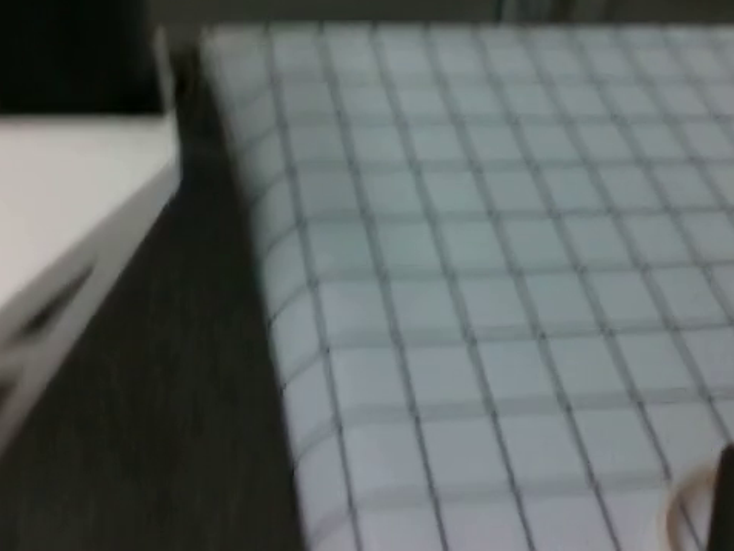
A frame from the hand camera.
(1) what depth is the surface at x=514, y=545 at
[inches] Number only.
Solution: 15.8
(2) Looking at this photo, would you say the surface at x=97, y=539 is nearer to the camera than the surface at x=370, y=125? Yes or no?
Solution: yes
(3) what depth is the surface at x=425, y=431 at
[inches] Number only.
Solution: 17.1
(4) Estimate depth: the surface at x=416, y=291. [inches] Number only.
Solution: 19.3
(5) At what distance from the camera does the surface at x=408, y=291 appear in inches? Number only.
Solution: 19.3
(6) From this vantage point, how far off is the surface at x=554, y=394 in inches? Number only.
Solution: 17.9
